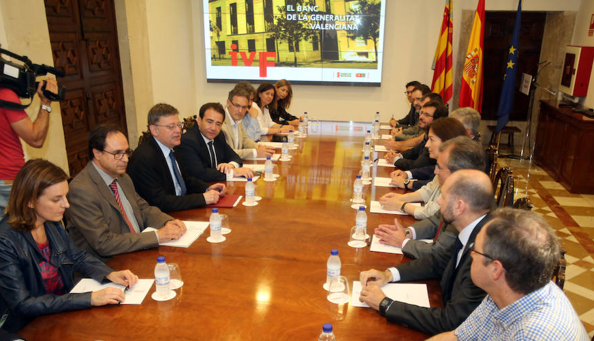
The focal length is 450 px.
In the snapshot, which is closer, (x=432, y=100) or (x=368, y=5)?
(x=432, y=100)

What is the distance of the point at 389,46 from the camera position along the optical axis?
26.5 feet

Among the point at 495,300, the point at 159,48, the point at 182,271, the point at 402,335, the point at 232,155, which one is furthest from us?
the point at 159,48

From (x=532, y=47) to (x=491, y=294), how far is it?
8389 mm

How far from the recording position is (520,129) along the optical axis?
28.7 feet

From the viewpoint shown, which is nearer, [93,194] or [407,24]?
[93,194]

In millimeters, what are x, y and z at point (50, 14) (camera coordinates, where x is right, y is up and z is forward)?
(-2569, 1619, 4655)

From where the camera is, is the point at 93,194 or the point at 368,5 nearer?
the point at 93,194

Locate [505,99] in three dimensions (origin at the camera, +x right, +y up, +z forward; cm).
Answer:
(329, 112, 705)

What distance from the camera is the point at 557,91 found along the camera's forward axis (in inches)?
309

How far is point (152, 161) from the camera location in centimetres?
322

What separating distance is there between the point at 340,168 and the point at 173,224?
1937 millimetres

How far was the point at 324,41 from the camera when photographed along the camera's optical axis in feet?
26.7

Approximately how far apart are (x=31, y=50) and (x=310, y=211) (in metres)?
3.05

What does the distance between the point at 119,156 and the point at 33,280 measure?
0.82 metres

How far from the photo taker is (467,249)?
1.96 m

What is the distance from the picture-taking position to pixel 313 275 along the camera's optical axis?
2.26m

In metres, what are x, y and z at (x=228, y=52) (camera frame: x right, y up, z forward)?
(-1.29, 2.22, 8.44)

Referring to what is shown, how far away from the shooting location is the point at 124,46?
20.4ft

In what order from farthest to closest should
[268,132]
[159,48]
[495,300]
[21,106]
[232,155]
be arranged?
[159,48]
[268,132]
[232,155]
[21,106]
[495,300]

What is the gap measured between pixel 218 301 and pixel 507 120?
6615mm

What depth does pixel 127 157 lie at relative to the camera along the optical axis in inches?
105

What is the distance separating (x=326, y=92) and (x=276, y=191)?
5209mm
